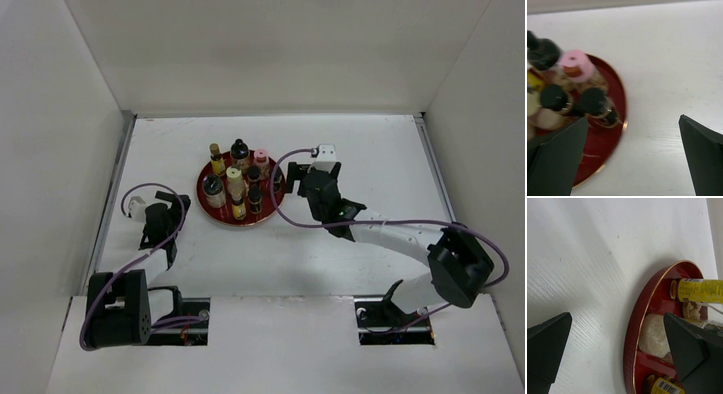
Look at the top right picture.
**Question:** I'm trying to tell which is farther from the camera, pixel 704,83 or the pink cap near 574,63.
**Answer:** Pixel 704,83.

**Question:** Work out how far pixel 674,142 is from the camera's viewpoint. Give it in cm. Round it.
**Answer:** 29 cm.

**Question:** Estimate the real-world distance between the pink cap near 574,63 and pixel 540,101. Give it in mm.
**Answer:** 78 mm.

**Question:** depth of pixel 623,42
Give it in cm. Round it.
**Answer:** 41 cm.

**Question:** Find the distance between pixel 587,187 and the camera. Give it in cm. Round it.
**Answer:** 29 cm.

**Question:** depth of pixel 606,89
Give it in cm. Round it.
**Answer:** 35 cm.

